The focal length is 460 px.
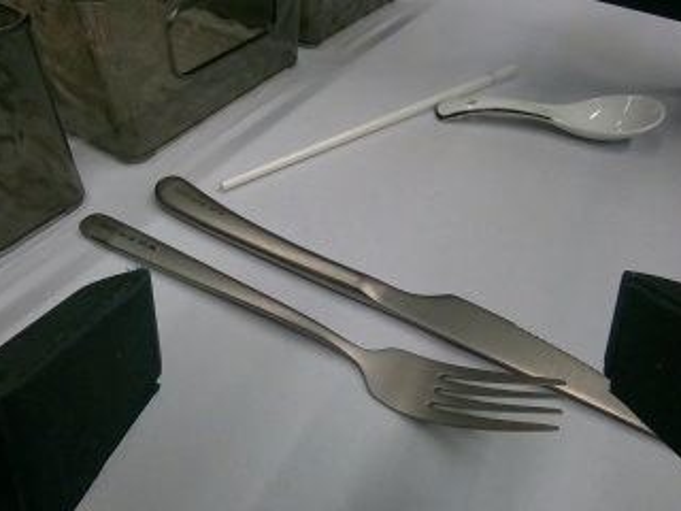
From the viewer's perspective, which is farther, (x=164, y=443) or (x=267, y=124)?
(x=267, y=124)

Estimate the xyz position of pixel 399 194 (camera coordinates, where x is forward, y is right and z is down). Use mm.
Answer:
(232, 29, -30)

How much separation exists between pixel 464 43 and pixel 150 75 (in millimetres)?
258

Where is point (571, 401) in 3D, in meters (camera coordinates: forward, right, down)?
(0.163, 0.082, 0.052)

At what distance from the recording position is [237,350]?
16.4cm

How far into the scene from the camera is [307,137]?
258mm

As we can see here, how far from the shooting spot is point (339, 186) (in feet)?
0.76

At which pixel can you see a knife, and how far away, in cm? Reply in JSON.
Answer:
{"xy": [401, 305], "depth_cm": 18.1}

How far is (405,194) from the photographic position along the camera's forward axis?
233mm

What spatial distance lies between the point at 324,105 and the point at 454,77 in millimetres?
106

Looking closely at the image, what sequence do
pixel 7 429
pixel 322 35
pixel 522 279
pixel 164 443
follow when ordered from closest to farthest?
pixel 7 429
pixel 164 443
pixel 522 279
pixel 322 35

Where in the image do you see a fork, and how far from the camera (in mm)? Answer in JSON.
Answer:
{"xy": [316, 328], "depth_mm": 170}

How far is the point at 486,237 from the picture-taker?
0.715 ft

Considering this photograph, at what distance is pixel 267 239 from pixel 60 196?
0.09m

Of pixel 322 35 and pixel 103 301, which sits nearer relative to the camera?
pixel 103 301

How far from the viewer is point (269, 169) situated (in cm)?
23.2

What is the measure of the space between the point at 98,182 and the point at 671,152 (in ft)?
1.08

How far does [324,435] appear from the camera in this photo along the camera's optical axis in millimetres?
147

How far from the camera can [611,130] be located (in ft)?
0.93
